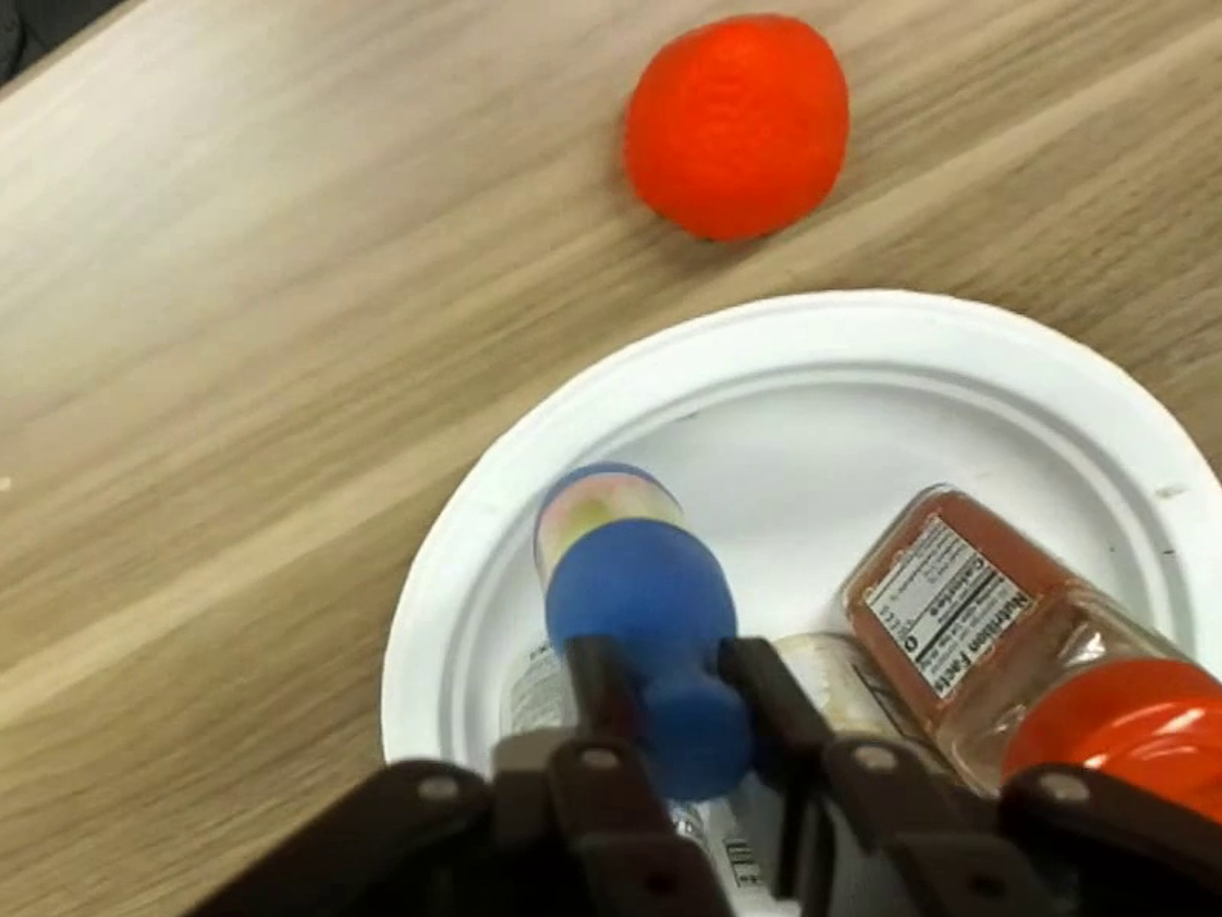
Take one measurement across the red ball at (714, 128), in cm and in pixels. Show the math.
Real size: about 4.4 cm
Edges: (626, 128), (847, 128)
Size in pixels = 847 - 626 = 221 px
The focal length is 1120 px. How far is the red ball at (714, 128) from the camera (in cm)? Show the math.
Depth = focal length * real size / size in pixels = 1120 * 4.4 / 221 = 22.3 cm
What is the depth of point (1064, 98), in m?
0.25
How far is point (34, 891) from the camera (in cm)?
33.5
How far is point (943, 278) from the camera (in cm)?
26.6
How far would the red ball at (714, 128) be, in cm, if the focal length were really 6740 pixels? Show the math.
Depth = focal length * real size / size in pixels = 6740 * 4.4 / 221 = 134.2 cm
